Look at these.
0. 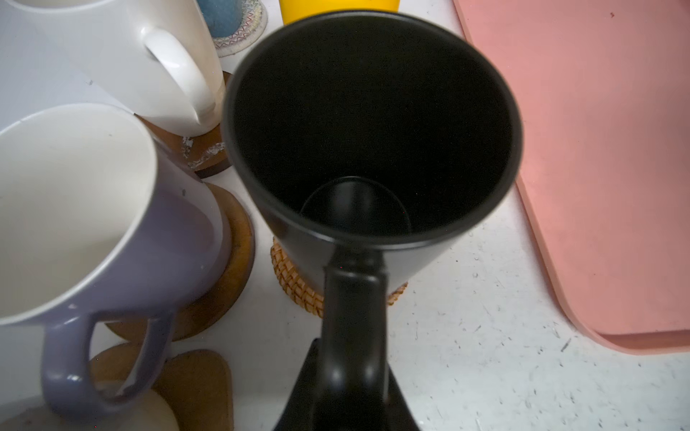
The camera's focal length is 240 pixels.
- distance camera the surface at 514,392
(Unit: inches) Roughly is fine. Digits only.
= 6
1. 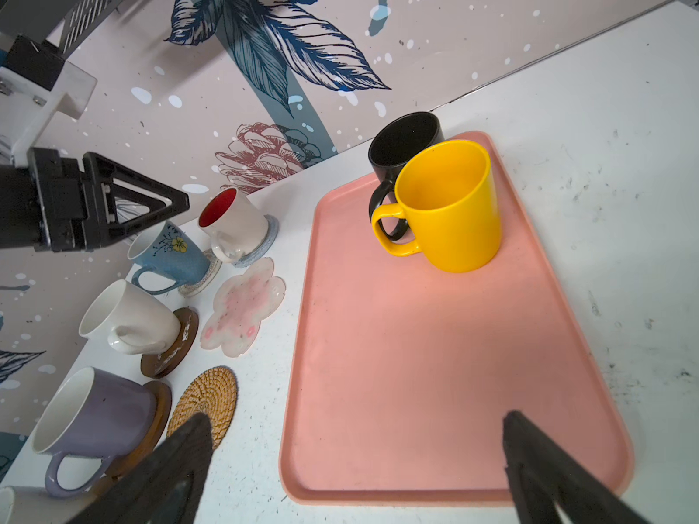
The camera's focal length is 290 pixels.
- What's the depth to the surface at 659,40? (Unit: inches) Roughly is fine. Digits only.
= 13
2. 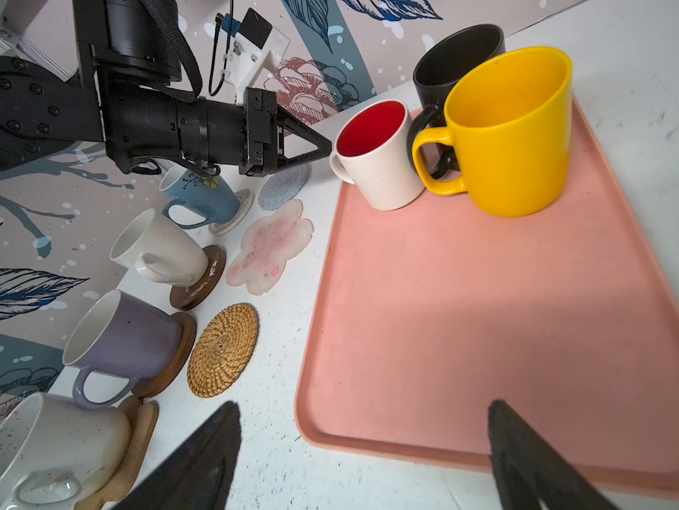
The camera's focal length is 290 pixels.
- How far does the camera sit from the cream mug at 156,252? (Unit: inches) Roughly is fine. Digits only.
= 16
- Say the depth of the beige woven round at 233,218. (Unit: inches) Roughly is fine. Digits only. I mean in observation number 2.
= 21
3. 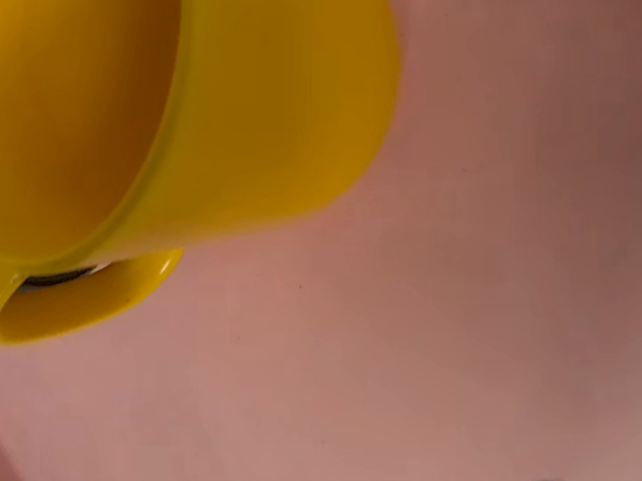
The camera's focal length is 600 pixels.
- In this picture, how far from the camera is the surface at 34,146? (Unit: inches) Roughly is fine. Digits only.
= 5
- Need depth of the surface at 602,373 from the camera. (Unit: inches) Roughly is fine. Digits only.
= 6
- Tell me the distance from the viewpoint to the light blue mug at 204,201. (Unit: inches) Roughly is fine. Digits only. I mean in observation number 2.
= 19
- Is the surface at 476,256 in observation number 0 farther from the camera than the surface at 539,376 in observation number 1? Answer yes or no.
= No
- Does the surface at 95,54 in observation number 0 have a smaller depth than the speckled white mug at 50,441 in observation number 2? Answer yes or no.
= Yes
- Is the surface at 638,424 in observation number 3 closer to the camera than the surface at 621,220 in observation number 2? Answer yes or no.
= Yes
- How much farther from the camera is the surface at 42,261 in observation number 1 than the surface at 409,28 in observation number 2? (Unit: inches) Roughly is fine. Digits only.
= 9
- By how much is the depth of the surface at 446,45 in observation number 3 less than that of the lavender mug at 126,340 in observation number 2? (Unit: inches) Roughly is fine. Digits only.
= 8
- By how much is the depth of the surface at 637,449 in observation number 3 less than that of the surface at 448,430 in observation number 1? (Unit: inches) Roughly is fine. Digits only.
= 3
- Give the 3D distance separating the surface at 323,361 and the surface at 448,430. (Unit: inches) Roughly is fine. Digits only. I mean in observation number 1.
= 6
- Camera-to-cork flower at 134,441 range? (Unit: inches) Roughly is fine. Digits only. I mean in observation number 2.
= 14
